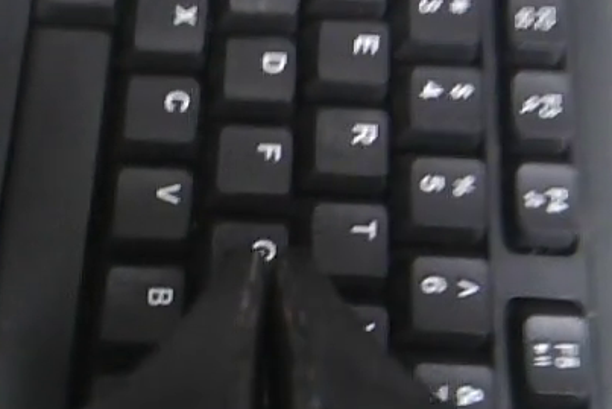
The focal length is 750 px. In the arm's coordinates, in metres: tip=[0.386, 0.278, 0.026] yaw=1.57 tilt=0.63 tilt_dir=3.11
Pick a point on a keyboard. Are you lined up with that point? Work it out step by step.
Keyboard: at (268, 25)
Going straight down, the gripper lands at: (262, 340)
Offset right in the picture ≈ 0.000 m
Offset up in the picture ≈ 0.064 m
Picture right, in the arm's axes = (cos(yaw), sin(yaw)) = (cos(1.57), sin(1.57)) = (0.001, 1.000)
Picture up, in the arm's axes = (-sin(yaw), cos(yaw)) = (-1.000, 0.001)
Move = offset right × picture right + offset up × picture up = 0.000 × (0.001, 1.000) + 0.064 × (-1.000, 0.001) = (-0.064, 0.000) m
New position = tip + move = (0.386, 0.278) + (-0.064, 0.000) = (0.322, 0.278) m
Length of the move = √((-0.064)² + 0.000²) = 0.064 m
Lined up (within 0.02 m)? 0.064 ≥ 0.02, so no
